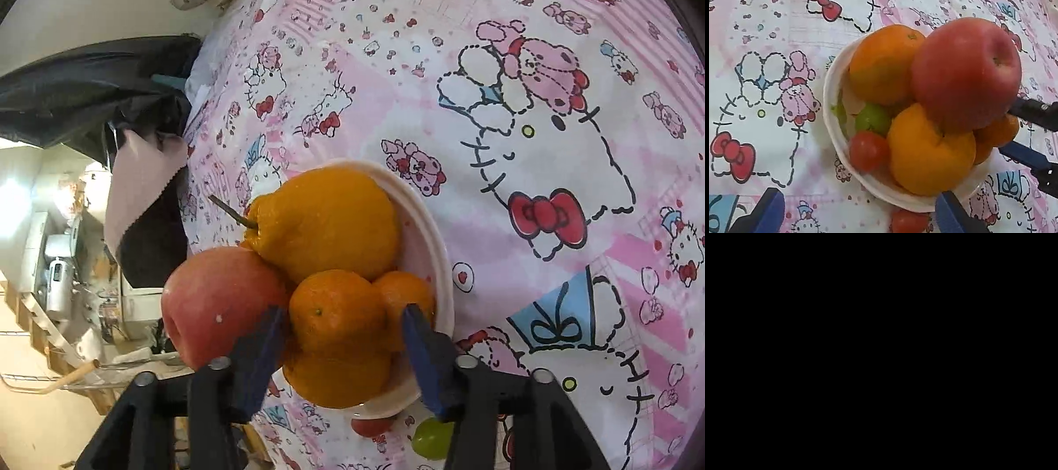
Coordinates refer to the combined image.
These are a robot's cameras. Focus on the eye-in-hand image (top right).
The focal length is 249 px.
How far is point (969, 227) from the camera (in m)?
0.083
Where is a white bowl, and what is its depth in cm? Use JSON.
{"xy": [831, 112], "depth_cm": 21.5}
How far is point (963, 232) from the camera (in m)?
0.081
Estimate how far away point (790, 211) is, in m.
0.185
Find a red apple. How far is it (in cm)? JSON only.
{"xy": [966, 72], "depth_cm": 13.6}
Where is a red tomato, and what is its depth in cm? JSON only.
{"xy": [868, 151], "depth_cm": 19.2}
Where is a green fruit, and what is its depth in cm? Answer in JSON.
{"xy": [872, 118], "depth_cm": 21.9}
